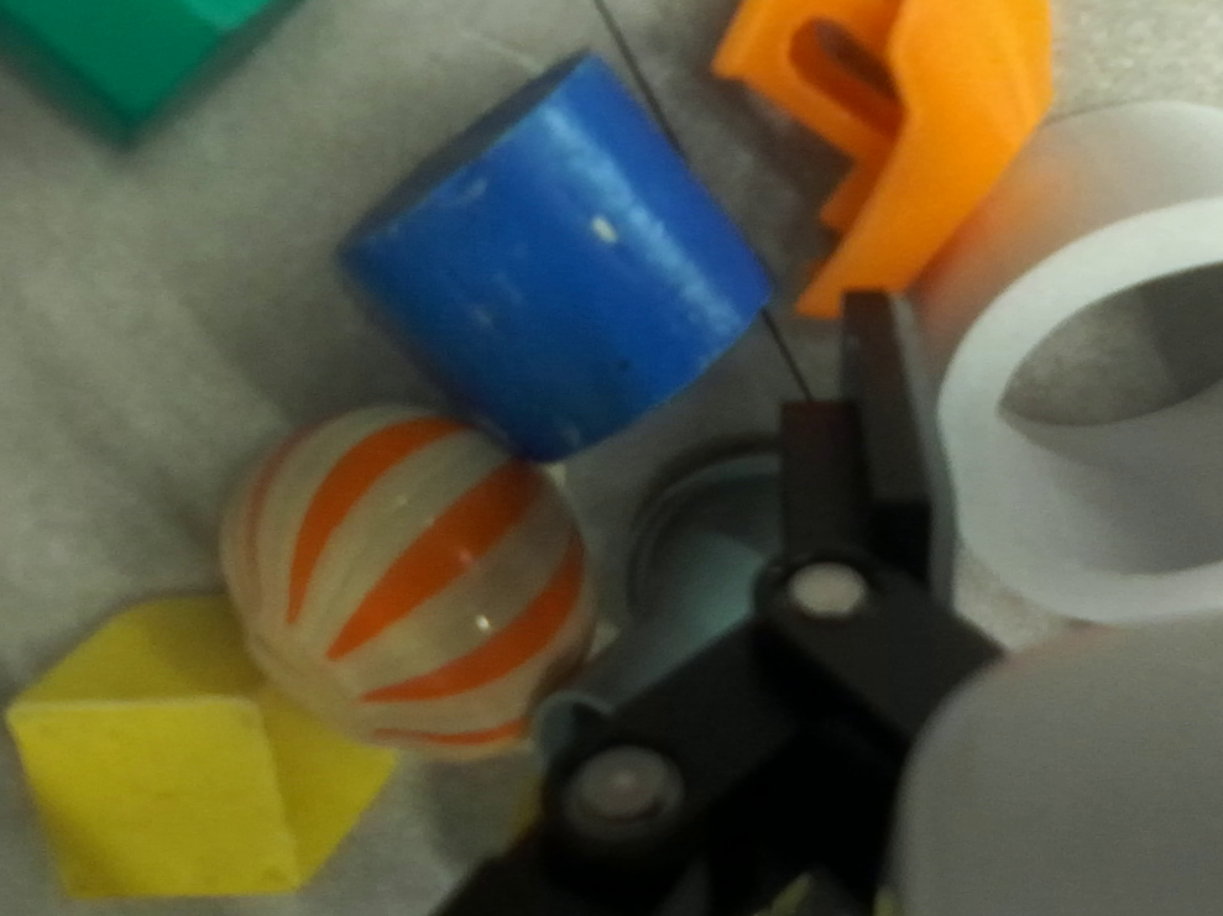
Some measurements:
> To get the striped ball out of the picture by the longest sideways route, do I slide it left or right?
right
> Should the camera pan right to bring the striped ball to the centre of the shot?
no
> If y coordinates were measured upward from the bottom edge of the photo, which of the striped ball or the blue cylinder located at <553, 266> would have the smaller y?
the striped ball
